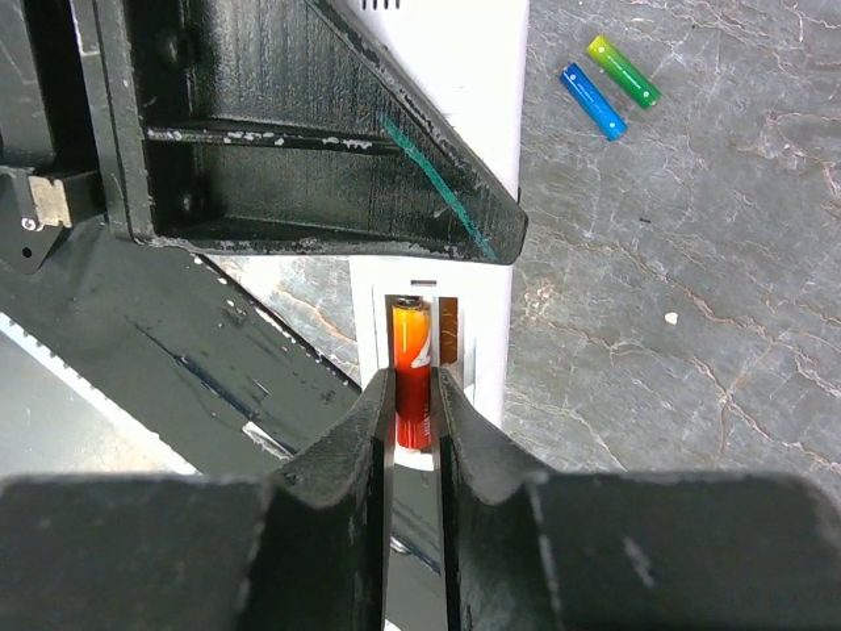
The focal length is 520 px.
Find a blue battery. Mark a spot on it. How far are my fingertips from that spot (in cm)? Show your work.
Where the fingertips would meet: at (410, 379), depth ≈ 14.9 cm
Blue battery: at (573, 79), depth ≈ 25.3 cm
Ahead = object depth − fingertip depth = 25.3 − 14.9 = 10.4 cm
Right of the fingertips ≈ 7.9 cm
Down from the fingertips ≈ -13.5 cm
Distance = √(ahead² + right² + down²) = √(10.4² + 7.9² + (-13.5)²) = 18.8 cm
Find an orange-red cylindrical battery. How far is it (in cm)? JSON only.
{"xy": [410, 312], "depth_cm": 13.6}
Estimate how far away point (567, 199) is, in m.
0.28
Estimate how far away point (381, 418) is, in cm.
10.8
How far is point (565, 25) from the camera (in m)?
0.26
